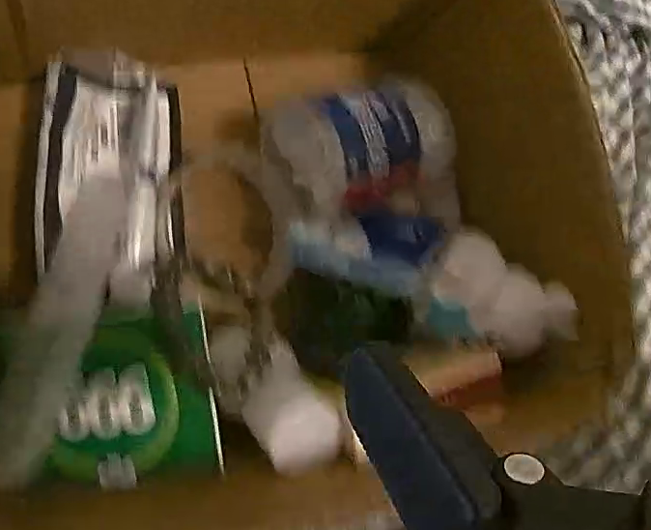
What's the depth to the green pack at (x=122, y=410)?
0.220 m.
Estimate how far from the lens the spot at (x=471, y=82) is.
0.298 m.
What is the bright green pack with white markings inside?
The green pack is inside a cardboard box.
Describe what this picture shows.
A dark gripper finger reaches over an open cardboard box holding a jumble of packs, wrappers and clear or white plastic items.
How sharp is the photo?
The photo is quite blurry, so fine details and small print are hard to make out.
